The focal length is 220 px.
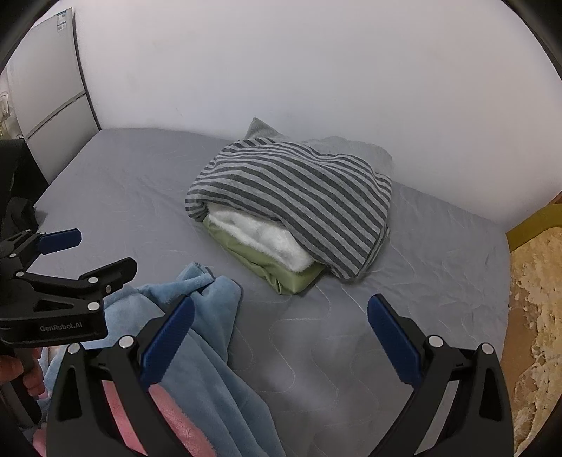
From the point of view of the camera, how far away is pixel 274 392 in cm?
37.8

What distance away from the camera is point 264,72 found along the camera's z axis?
0.581 metres

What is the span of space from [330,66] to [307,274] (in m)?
0.610

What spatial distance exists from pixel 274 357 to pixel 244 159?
1.482 ft

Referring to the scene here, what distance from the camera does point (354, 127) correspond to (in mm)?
647

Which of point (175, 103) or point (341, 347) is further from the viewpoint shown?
point (175, 103)

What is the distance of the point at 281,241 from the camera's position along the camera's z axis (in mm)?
438

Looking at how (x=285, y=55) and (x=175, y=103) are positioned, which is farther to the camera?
(x=175, y=103)

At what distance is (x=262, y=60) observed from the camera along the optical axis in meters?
0.543

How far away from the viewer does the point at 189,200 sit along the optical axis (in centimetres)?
55.6

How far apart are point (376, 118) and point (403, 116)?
0.315ft

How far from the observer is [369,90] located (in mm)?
527

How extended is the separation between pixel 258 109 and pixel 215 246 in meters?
0.515

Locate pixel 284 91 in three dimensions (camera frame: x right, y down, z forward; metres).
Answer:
(0.013, -0.479, 0.623)

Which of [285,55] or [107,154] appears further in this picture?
[107,154]

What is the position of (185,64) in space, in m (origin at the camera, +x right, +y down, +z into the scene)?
(-0.364, -0.648, 0.586)

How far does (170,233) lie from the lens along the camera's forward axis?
58.8 centimetres
